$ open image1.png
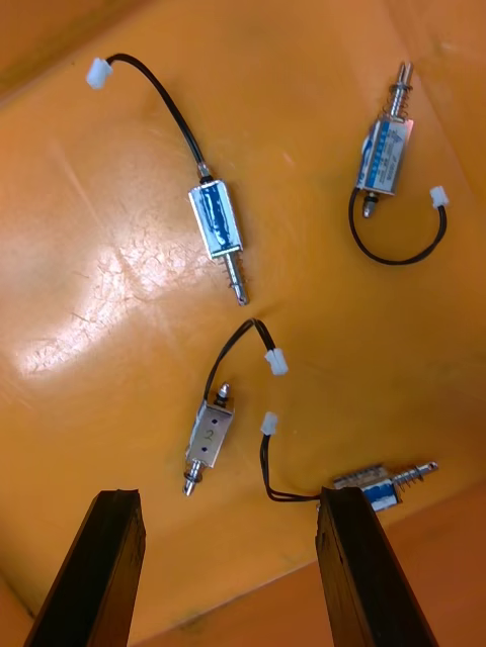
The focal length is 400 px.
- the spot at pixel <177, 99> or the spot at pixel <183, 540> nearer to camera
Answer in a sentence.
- That would be the spot at pixel <177, 99>.
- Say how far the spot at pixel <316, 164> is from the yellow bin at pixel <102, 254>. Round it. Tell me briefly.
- About 10 cm, straight-line.
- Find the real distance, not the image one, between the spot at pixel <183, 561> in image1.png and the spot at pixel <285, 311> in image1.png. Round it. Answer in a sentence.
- It comes to 15 cm.
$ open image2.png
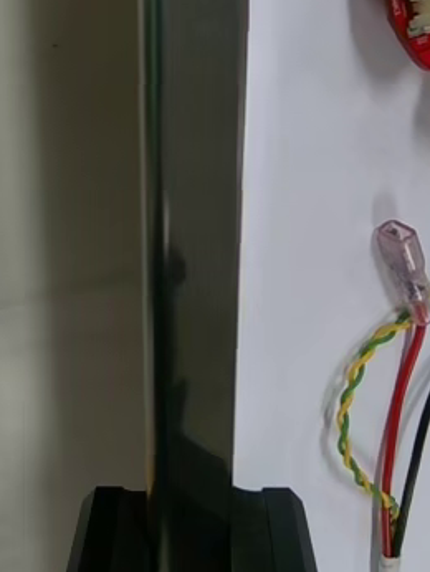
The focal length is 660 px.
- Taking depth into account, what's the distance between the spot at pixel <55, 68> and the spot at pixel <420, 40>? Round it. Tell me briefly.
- ~8 cm
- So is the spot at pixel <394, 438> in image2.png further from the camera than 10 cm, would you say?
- yes
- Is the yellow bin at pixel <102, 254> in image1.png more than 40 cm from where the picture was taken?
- no
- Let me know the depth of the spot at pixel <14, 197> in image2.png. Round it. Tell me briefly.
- About 11 cm.
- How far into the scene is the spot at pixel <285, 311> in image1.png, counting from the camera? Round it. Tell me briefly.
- Estimated at 18 cm.
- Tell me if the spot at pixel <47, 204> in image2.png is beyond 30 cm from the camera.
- no
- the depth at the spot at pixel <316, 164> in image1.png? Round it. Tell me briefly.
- Somewhere near 17 cm.
